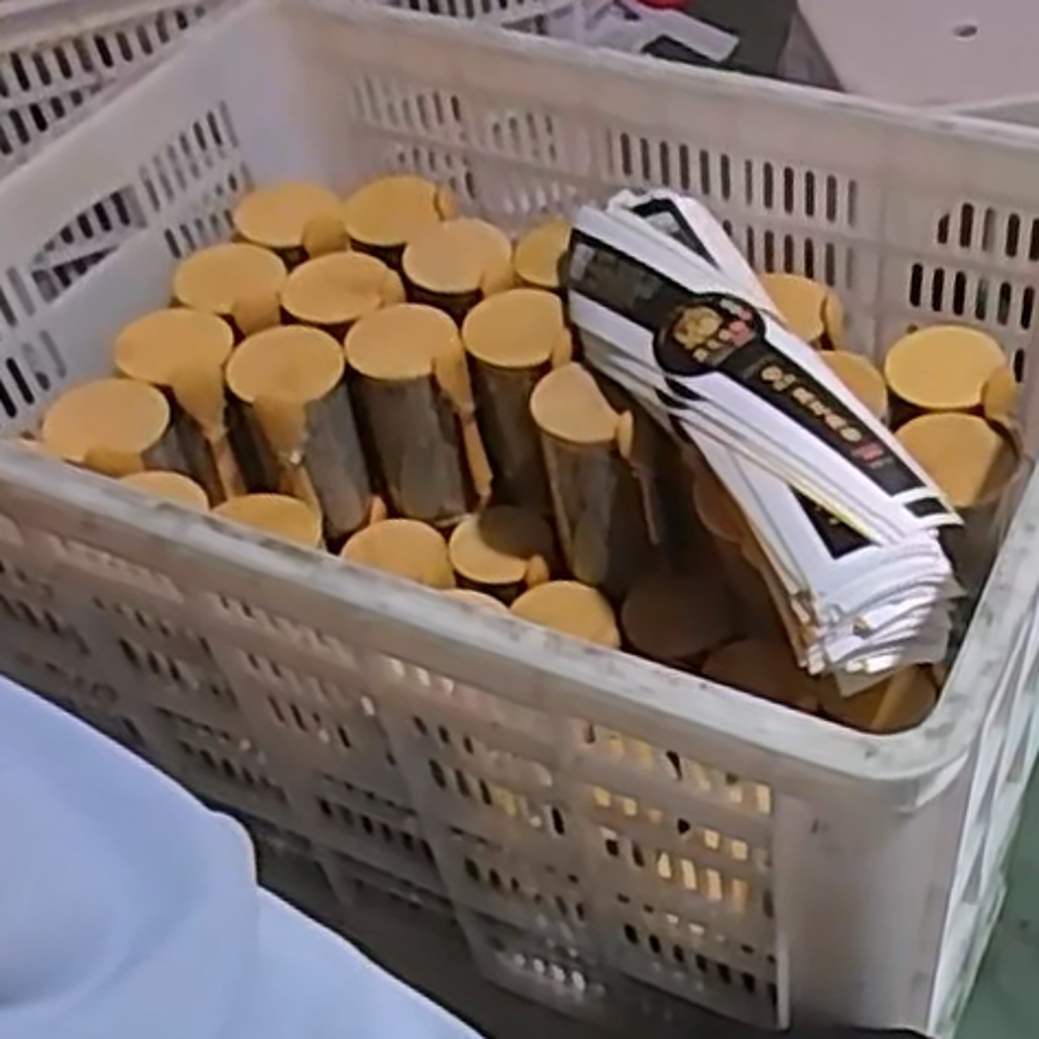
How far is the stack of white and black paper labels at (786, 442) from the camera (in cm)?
74.4
